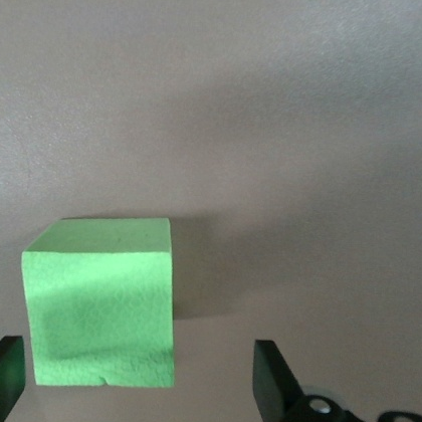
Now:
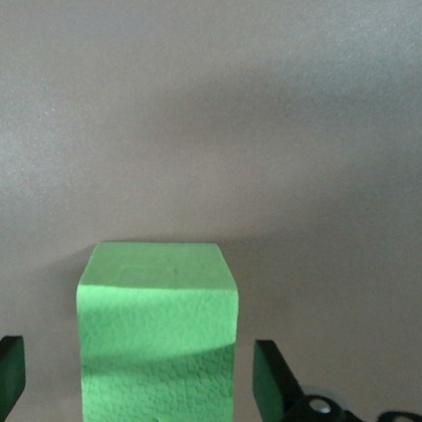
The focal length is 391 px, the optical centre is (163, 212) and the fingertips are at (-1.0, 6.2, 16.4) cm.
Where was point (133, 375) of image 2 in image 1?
[78, 336]
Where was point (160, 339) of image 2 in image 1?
[101, 300]
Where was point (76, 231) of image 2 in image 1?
[36, 210]
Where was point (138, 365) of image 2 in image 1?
[83, 326]
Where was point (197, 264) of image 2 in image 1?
[142, 234]
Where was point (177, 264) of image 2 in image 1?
[123, 234]
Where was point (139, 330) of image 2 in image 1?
[81, 292]
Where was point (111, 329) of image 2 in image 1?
[54, 291]
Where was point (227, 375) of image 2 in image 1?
[167, 334]
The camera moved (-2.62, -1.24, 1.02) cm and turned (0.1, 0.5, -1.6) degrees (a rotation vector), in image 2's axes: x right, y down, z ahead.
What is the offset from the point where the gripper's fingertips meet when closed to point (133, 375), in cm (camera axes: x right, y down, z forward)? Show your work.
Match in image 1: (78, 336)
Lens distortion: small
With the camera's turn undone = (78, 336) rotated by (-0.1, -0.5, 1.6) degrees = (71, 335)
Disparity in x = 71 − 133 = -62 px
Pixels from centre = 71 − 163 = -92 px
Depth = (focal length × move right − pixels from centre × move ahead) ÷ disparity = (391 × (-2.62) − (-92) × 1.02) ÷ (-62) = (-1024.42 − (-93.84)) ÷ (-62) = -930.58 ÷ (-62) = 15.0 cm
Right of the camera = (x − centre x) × depth ÷ focal length = (133 − 163) × 15.0 ÷ 391 = -1.2 cm
Down from the camera = (y − centre y) × depth ÷ focal length = (375 − 212) × 15.0 ÷ 391 = 6.3 cm
Offset = (right, down, depth) − fingertips = (-1.2, 6.3, 15.0) − (-1.0, 6.2, 16.4) = (-0.2, 0.1, -1.4) cm
Between the fingers? yes
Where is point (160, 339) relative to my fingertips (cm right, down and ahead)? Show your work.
Match in image 1: (101, 300)
Lens distortion: small
With the camera's turn undone = (101, 300) rotated by (-0.1, -0.5, 1.6) degrees = (95, 299)
Disparity in x = 95 − 160 = -65 px
Pixels from centre = 95 − 163 = -68 px
Depth = (focal length × move right − pixels from centre × move ahead) ÷ disparity = (391 × (-2.62) − (-68) × 1.02) ÷ (-65) = (-1024.42 − (-69.36)) ÷ (-65) = -955.06 ÷ (-65) = 14.7 cm
Right of the camera = (x − centre x) × depth ÷ focal length = (160 − 163) × 14.7 ÷ 391 = -0.1 cm
Down from the camera = (y − centre y) × depth ÷ focal length = (339 − 212) × 14.7 ÷ 391 = 4.8 cm
Offset = (right, down, depth) − fingertips = (-0.1, 4.8, 14.7) − (-1.0, 6.2, 16.4) = (0.9, -1.4, -1.7) cm
Between the fingers? maybe
